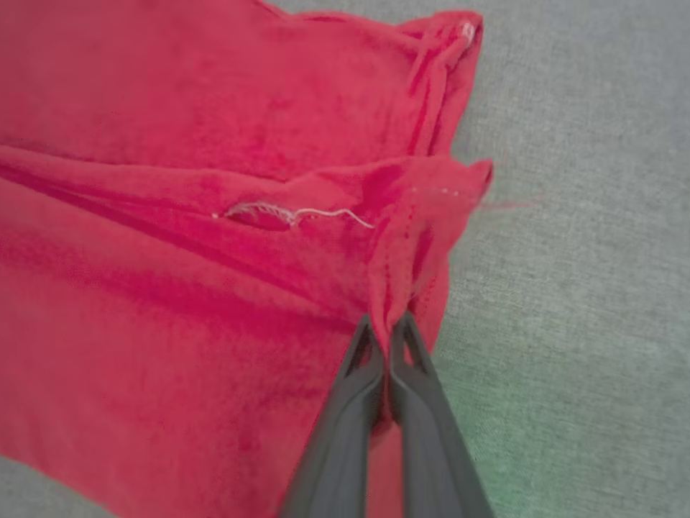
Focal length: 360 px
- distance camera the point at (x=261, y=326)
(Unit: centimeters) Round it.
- 12 centimeters or so.
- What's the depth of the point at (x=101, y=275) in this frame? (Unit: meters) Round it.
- Close to 0.13 meters.
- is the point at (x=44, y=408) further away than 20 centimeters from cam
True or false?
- False.
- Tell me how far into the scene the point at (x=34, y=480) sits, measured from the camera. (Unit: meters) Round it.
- Depth: 0.13 meters.
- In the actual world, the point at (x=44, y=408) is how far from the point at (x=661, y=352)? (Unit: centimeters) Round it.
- approx 21 centimeters
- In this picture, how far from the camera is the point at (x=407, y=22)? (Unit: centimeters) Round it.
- The camera is 15 centimeters from the point at (x=407, y=22).
